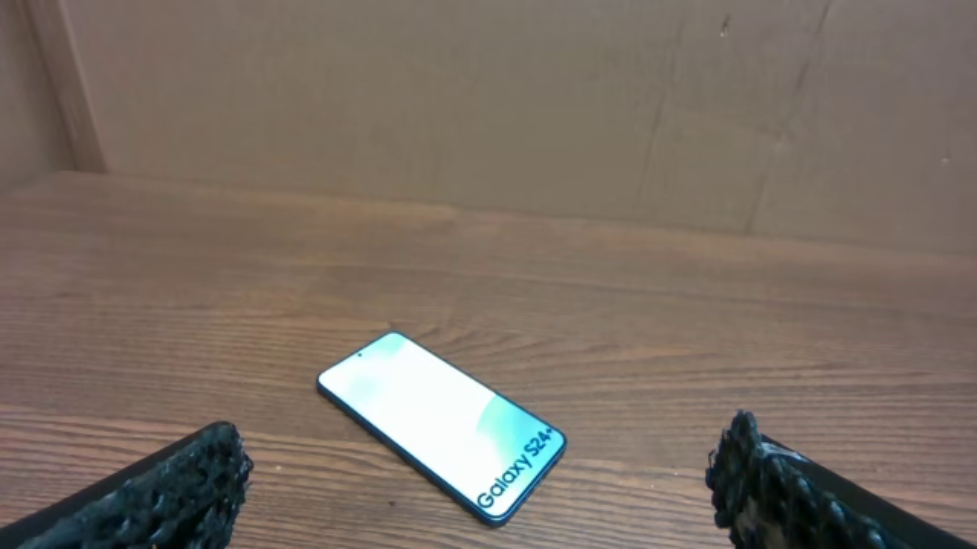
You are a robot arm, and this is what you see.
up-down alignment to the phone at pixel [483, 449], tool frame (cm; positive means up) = -14.7
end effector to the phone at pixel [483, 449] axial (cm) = 14.5
